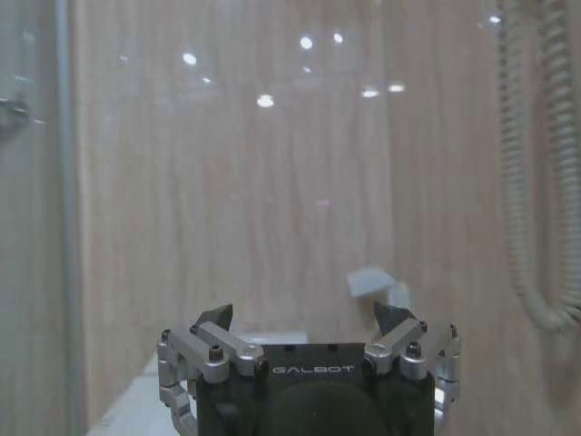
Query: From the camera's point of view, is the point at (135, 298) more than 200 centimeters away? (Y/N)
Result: N
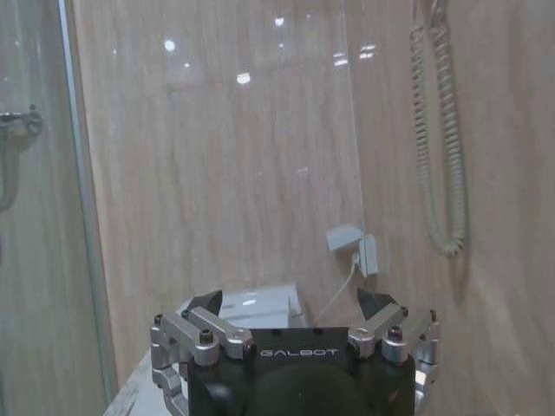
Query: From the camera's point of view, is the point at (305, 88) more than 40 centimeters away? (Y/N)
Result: Y
